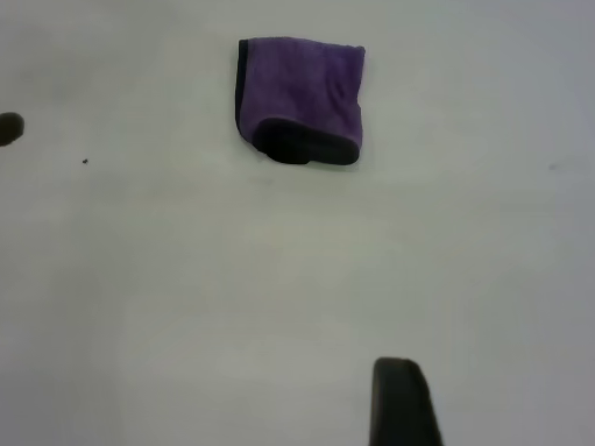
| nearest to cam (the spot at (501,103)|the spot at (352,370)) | spot at (352,370) |
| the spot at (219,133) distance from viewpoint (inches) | 23.0 |
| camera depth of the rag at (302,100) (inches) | 23.0 |
